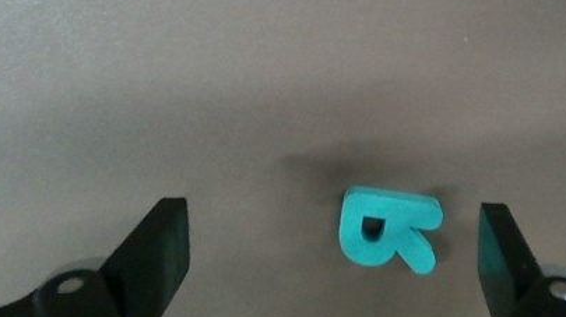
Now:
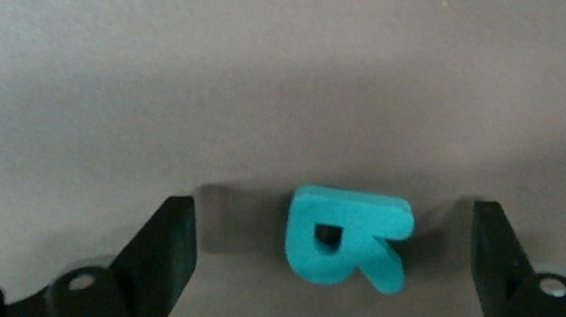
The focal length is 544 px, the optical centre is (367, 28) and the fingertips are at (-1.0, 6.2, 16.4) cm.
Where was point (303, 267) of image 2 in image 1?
[353, 251]
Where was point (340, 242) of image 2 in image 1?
[382, 231]
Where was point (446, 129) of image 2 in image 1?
[467, 135]
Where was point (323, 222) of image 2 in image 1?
[369, 215]
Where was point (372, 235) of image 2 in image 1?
[408, 226]
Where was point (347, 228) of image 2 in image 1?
[388, 220]
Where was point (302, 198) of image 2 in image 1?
[352, 196]
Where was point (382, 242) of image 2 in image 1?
[416, 231]
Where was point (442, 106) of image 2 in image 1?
[465, 117]
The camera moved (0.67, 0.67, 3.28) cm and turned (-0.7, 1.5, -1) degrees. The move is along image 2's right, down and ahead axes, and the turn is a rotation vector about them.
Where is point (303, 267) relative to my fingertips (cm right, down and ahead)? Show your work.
In image 1: (353, 251)
Lens distortion: small
With the camera's turn undone = (353, 251) rotated by (0.7, -1.5, 1) degrees = (335, 243)
Disparity in x = 335 - 303 = 32 px
Pixels from centre = 335 - 367 = -32 px
Depth = (focal length * move right - pixels from centre * move ahead) / disparity = (544 * 0.67 - (-32) * 3.28) / 32 = (364.48 - (-104.96)) / 32 = 469.44 / 32 = 14.7 cm
Right of the camera = (x - centre x) * depth / focal length = (303 - 367) * 14.7 / 544 = -1.7 cm
Down from the camera = (y - centre y) * depth / focal length = (267 - 28) * 14.7 / 544 = 6.5 cm
From the fingertips = (right, down, depth) - fingertips = (-1.7, 6.5, 14.7) - (-1.0, 6.2, 16.4) = (-0.7, 0.3, -1.7) cm
Between the fingers? yes
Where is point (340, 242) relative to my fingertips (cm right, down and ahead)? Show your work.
In image 1: (382, 231)
Lens distortion: small
With the camera's turn undone = (382, 231) rotated by (0.7, -1.5, 1) degrees = (364, 224)
Disparity in x = 364 - 340 = 24 px
Pixels from centre = 364 - 367 = -3 px
Depth = (focal length * move right - pixels from centre * move ahead) / disparity = (544 * 0.67 - (-3) * 3.28) / 24 = (364.48 - (-9.84)) / 24 = 374.32 / 24 = 15.6 cm
Right of the camera = (x - centre x) * depth / focal length = (340 - 367) * 15.6 / 544 = -0.8 cm
Down from the camera = (y - centre y) * depth / focal length = (242 - 28) * 15.6 / 544 = 6.1 cm
From the fingertips = (right, down, depth) - fingertips = (-0.8, 6.1, 15.6) - (-1.0, 6.2, 16.4) = (0.2, -0.1, -0.8) cm
Between the fingers? yes
